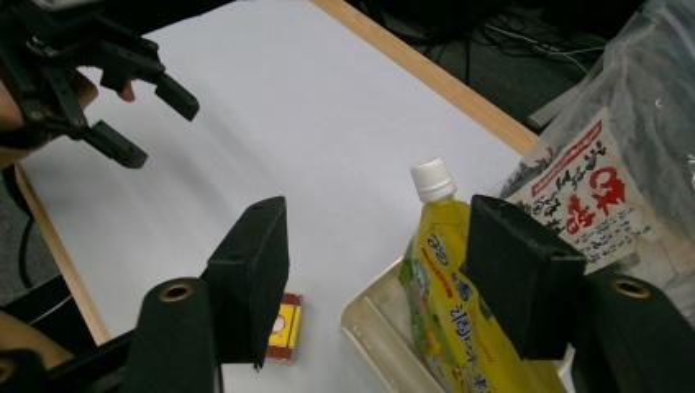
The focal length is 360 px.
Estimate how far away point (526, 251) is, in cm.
7.4
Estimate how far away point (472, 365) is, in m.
0.215
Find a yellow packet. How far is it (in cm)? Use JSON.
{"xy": [471, 361], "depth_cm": 21.7}
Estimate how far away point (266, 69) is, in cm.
54.3
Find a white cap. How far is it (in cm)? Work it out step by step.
Position in the image: (435, 185)
Edge pixels: (427, 161), (439, 198)
Apparent size = sqrt((439 - 427)^2 + (198 - 161)^2) = 39 px
Real size: about 2.2 cm
Distance from the camera = focal length * real size / apparent size = 360 * 2.2 / 39 = 20.3 cm
